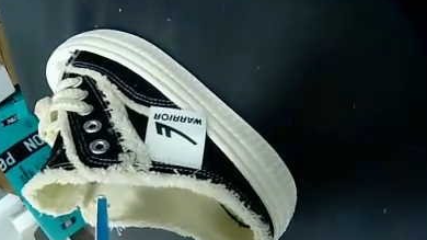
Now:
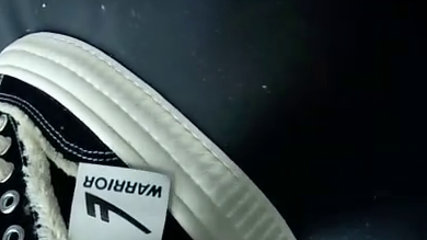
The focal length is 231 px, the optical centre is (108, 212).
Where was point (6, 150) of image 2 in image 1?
[84, 97]
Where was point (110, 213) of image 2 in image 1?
[171, 132]
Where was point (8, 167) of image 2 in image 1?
[88, 107]
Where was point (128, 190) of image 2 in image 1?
[181, 120]
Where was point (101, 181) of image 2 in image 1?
[165, 115]
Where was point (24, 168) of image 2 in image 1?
[106, 107]
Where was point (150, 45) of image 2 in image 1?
[195, 47]
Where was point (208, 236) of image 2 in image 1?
[233, 150]
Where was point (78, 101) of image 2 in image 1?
[147, 72]
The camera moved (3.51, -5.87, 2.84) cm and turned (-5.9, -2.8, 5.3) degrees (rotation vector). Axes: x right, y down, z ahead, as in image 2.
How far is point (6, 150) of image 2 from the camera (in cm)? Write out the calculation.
Match in image 1: (84, 97)
Lens distortion: too large to triangulate
Depth ≈ 10.6 cm
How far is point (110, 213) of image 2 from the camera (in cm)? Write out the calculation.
Match in image 1: (171, 132)
Lens distortion: too large to triangulate
Depth ≈ 8.1 cm
